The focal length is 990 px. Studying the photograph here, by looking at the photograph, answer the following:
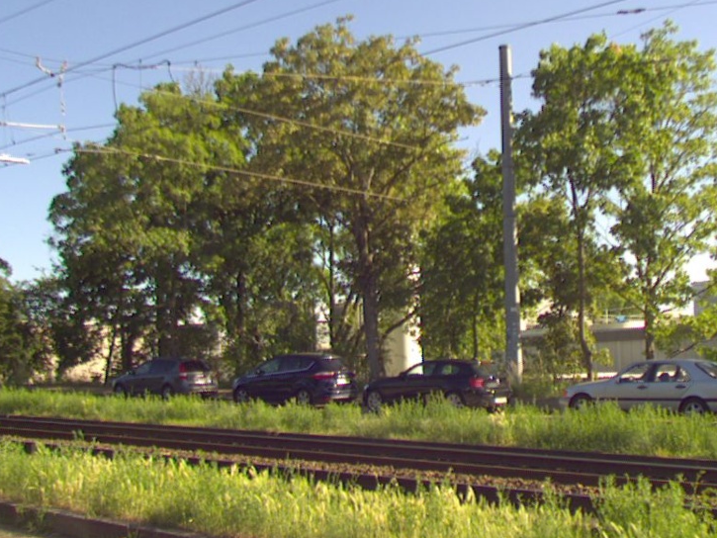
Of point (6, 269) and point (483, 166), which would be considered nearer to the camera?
point (483, 166)

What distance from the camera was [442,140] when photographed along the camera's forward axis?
127ft

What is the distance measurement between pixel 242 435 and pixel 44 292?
1664 inches

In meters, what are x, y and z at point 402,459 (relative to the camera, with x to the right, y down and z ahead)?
(0.65, 2.72, 14.36)

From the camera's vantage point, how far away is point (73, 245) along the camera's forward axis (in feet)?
139

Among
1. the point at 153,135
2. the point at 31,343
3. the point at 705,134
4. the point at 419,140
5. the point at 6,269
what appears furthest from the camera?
the point at 6,269

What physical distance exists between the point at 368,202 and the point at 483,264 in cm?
502

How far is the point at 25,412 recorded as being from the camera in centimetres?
2439

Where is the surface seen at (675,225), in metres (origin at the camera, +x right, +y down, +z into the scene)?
(11.10, -1.45, 34.28)

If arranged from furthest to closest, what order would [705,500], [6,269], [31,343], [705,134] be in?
[6,269], [31,343], [705,134], [705,500]

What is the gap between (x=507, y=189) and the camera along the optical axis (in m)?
31.7

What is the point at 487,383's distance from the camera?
960 inches

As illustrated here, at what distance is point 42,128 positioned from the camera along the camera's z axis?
65.0ft

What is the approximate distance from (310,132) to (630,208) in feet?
37.0

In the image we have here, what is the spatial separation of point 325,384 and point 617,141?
10.9 m

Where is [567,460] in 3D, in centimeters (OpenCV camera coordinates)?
(275, 245, 1278)

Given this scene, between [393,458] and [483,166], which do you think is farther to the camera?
[483,166]

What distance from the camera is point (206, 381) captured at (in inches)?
1313

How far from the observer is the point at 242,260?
43939 mm

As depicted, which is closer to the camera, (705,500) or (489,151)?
(705,500)

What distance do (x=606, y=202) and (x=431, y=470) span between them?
64.1 feet

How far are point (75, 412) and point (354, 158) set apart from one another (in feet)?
49.1

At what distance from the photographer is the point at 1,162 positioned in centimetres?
3464
